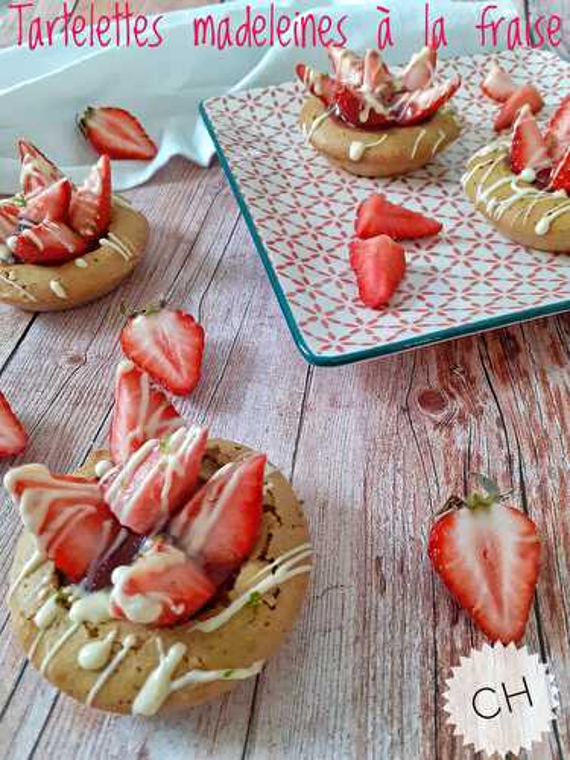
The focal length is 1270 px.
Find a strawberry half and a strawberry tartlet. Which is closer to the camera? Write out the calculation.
Strawberry half: at (488, 563), depth ≈ 36.8 cm
Strawberry tartlet: at (379, 113), depth ≈ 51.9 cm
Comparison: 36.8 < 51.9
Closer to the camera: strawberry half
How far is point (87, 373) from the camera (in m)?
0.456
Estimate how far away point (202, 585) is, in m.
0.346
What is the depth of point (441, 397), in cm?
43.7
